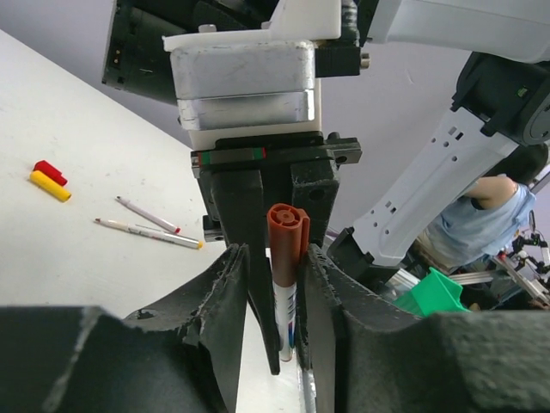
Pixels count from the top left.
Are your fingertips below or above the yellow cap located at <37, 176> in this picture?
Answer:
Below.
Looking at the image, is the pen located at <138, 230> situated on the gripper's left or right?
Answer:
left
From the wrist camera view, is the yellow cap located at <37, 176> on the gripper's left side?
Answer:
Yes.
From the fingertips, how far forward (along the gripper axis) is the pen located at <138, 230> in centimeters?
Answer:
14.9
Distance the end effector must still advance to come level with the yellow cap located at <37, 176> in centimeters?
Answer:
16.6
